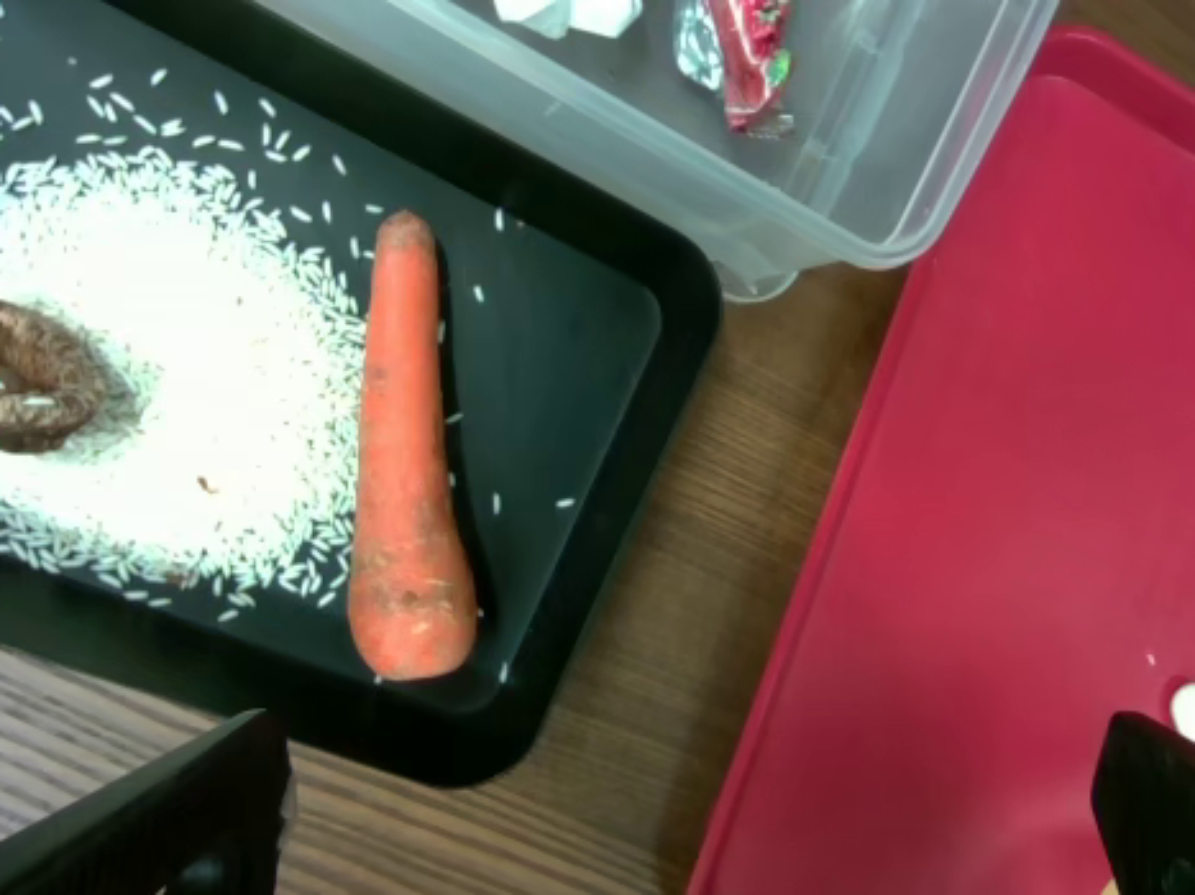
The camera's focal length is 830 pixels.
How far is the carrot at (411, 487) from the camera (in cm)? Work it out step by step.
True span ~ 14.5 cm
Edge pixels: (411, 216), (411, 678)
Apparent span = 678 - 216 = 462 px
Distance from the camera = focal length * true span / apparent span = 830 * 14.5 / 462 = 26.0 cm
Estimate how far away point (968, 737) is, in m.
0.35
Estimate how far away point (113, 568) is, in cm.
25.4
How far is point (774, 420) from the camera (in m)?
0.32
